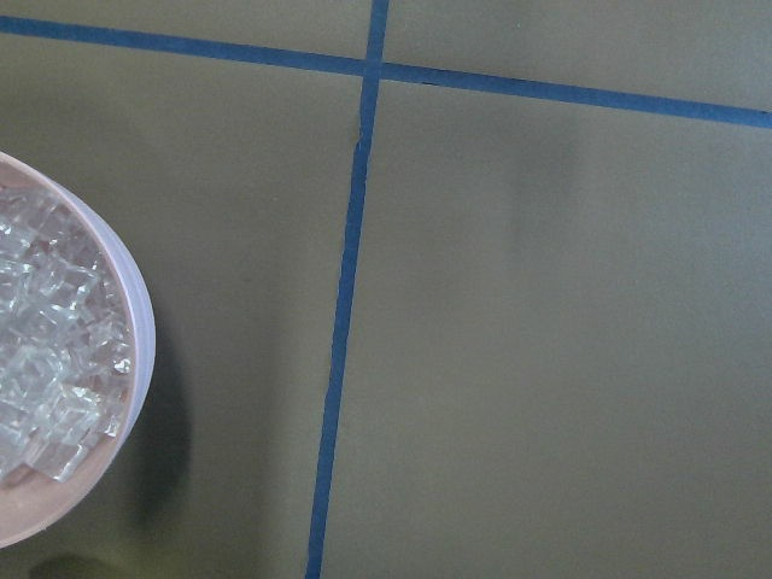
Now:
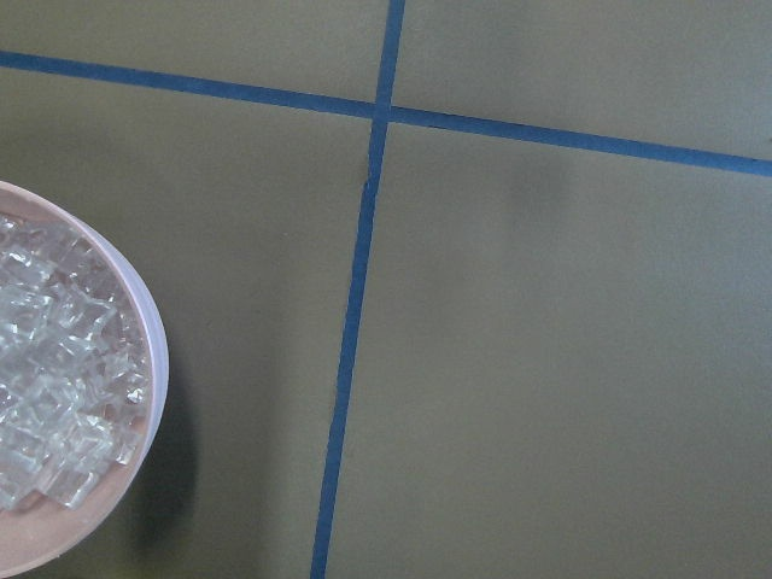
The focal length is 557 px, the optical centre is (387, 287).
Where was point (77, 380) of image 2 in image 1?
[62, 351]
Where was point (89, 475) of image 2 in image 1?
[79, 448]
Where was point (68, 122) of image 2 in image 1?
[47, 86]
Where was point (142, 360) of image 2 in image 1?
[128, 329]
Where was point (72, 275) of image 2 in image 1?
[53, 242]
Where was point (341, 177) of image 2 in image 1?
[332, 139]
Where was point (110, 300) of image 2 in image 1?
[93, 268]
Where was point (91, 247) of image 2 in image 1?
[70, 213]
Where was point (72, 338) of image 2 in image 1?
[55, 307]
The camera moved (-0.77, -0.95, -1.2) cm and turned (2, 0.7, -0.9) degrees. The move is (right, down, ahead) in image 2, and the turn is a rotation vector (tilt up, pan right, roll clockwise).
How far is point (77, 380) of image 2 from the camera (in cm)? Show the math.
Match in image 1: (62, 351)
Lens distortion: small
With the camera's turn undone = (62, 351) rotated by (-2, -0.7, 0.9) degrees = (50, 366)
Disparity in x = 50 - 77 = -27 px
Pixels from centre = 50 - 387 = -337 px
Depth = (focal length * move right - pixels from centre * move ahead) / disparity = (557 * (-0.77) - (-337) * (-1.2)) / (-27) = (-428.89 - 404.4) / (-27) = -833.29 / (-27) = 30.9 cm
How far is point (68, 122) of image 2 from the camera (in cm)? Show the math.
Match in image 1: (47, 86)
Lens distortion: small
With the camera's turn undone = (47, 86) rotated by (-2, -0.7, 0.9) degrees = (45, 101)
Disparity in x = 45 - 68 = -23 px
Pixels from centre = 45 - 387 = -342 px
Depth = (focal length * move right - pixels from centre * move ahead) / disparity = (557 * (-0.77) - (-342) * (-1.2)) / (-23) = (-428.89 - 410.4) / (-23) = -839.29 / (-23) = 36.5 cm
